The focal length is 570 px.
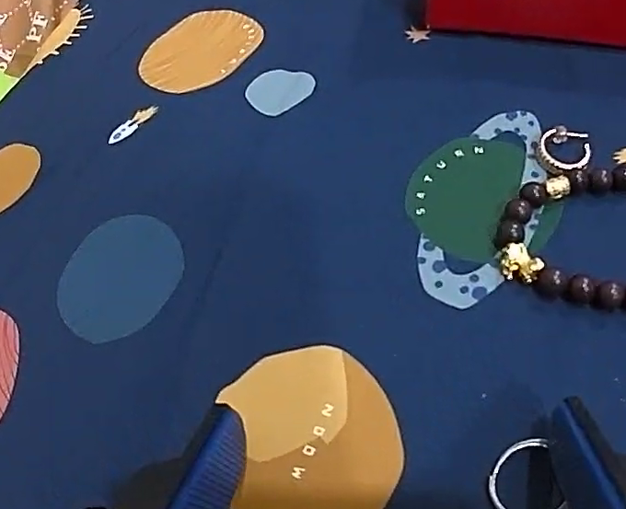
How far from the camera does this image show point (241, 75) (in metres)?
0.202

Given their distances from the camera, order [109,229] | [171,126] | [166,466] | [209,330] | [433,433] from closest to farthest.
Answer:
1. [166,466]
2. [433,433]
3. [209,330]
4. [109,229]
5. [171,126]

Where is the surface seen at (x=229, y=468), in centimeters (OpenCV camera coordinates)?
(-1.8, 4.3, 11.0)

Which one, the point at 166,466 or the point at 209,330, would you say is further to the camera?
the point at 209,330

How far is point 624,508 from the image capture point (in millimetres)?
71

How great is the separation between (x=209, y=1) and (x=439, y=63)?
0.375 feet

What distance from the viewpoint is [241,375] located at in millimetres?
137

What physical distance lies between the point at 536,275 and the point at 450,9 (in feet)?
0.365

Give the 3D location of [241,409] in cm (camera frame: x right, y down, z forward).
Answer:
(-1.8, 3.7, 13.2)

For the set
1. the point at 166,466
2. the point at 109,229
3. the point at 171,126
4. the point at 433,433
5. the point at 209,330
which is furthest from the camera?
the point at 171,126

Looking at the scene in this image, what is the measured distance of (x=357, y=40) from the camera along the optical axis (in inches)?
8.13

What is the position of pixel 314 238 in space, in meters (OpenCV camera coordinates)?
(0.000, -0.004, 0.157)

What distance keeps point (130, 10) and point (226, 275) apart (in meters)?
0.166

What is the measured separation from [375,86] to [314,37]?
4.0 centimetres

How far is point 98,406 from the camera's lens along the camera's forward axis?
137mm

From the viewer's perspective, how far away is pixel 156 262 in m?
0.159

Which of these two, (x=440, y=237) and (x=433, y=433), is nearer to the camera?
(x=433, y=433)

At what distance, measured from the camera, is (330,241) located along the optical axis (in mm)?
156

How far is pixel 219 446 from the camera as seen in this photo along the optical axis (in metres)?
0.105

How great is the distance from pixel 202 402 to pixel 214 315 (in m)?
0.024

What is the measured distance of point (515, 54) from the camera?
0.192 meters

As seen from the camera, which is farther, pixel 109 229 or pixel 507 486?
pixel 109 229

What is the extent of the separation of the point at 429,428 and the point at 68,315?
0.342 ft
